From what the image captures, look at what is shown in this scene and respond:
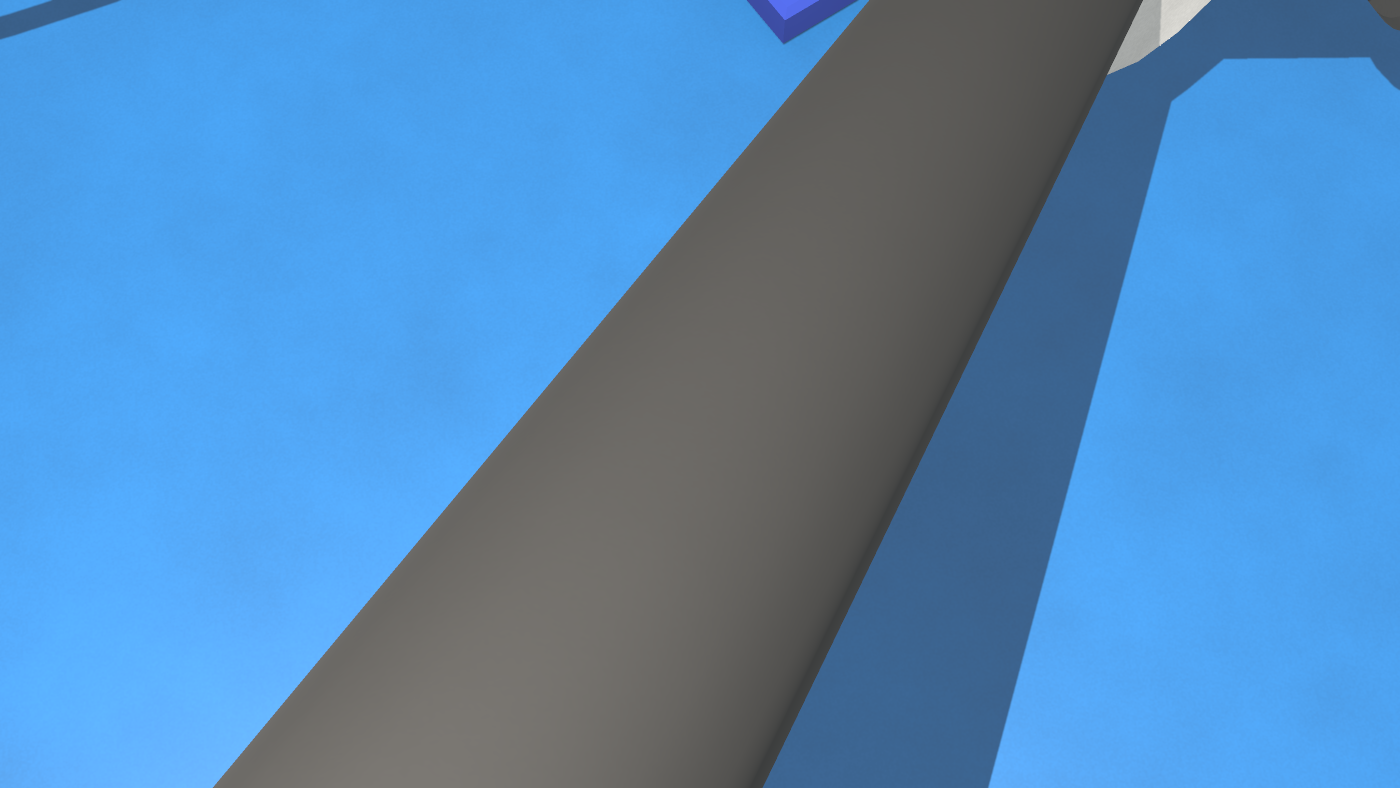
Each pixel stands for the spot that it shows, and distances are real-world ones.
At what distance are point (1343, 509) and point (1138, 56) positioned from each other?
0.417 feet

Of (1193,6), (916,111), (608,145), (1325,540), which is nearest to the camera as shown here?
(916,111)

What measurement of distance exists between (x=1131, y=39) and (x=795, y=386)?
257 millimetres

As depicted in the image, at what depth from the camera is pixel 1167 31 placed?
1.546 ft

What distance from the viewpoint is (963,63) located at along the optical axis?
30.9cm

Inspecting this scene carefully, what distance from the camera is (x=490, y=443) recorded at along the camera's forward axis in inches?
20.38

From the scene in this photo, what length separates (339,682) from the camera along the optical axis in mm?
179

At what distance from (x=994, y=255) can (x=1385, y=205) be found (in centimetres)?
29.8

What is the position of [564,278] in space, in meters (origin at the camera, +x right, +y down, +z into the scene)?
(-0.035, -0.030, 0.536)

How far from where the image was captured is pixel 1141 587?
1.656 ft

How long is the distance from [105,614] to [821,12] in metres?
0.242

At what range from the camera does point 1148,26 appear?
45.9cm

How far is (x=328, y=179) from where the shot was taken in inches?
21.53

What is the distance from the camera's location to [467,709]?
17.3 cm

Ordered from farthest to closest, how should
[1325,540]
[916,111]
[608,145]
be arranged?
1. [608,145]
2. [1325,540]
3. [916,111]

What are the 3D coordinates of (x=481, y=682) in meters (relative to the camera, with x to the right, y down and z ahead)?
(-0.018, 0.024, 0.176)

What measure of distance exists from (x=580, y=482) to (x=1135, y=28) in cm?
28.7

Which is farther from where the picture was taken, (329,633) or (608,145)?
(608,145)

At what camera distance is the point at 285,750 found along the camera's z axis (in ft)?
0.560

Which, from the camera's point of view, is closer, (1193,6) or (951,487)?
(1193,6)

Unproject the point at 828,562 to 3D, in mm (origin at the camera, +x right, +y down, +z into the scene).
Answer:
(13, 18, 218)

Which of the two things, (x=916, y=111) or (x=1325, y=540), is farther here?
(x=1325, y=540)

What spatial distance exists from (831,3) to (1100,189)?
0.087 m
